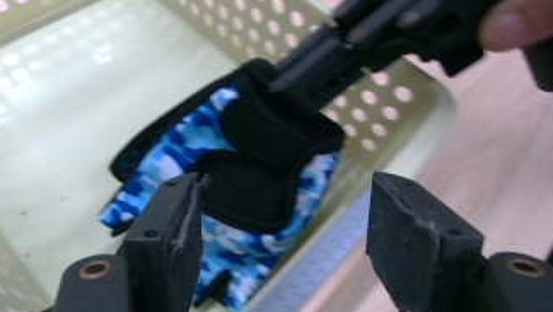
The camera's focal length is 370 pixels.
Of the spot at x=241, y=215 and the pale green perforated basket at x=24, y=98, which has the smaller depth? The spot at x=241, y=215.
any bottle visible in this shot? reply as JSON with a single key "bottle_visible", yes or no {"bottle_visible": "no"}
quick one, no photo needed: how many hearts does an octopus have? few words Three hearts
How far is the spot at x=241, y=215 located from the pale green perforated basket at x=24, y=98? 18.2 centimetres.
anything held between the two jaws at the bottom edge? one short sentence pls No, the two black jaws are apart with nothing gripped between them.
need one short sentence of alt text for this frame A blue camouflage and black fabric item lies in a pale green perforated basket, seen from a gripper camera.
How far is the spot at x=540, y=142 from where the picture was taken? 29.2 centimetres.
